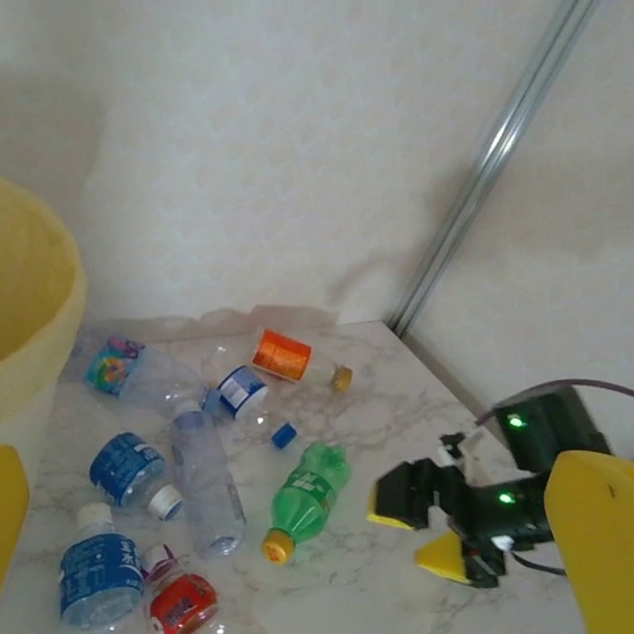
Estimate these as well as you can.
Q1. To tow the red-labelled bottle at (184, 600) closer to the centre of the photo, which side of it should the rope be tied to, left or right?
A1. Right

Q2. To set a cup down right next to the blue-labelled bottle at (128, 465), which side of the image should it go on, right or left?
A2. Left

